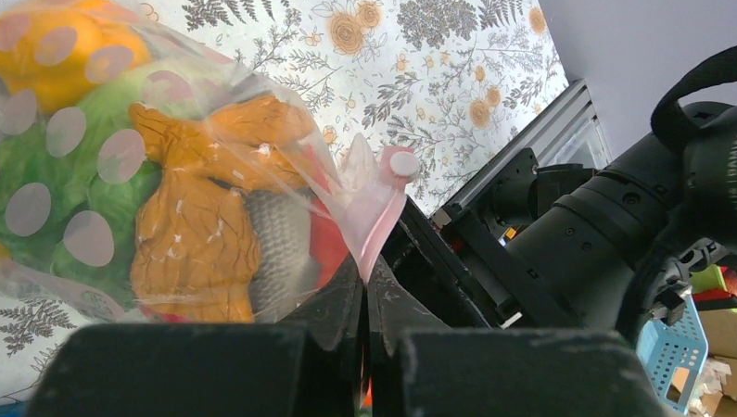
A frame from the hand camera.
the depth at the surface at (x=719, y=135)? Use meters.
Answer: About 0.142 m
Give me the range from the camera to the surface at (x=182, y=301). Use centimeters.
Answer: About 19.0 cm
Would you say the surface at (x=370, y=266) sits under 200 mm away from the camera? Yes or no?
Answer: Yes
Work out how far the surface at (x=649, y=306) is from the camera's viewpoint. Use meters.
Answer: About 0.150 m
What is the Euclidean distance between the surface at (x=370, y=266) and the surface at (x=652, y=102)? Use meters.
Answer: About 0.729 m
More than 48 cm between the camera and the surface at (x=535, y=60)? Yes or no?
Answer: Yes
